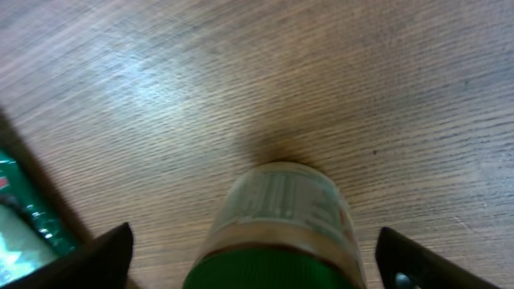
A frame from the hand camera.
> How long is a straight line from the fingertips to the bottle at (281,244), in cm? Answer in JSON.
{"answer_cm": 2}
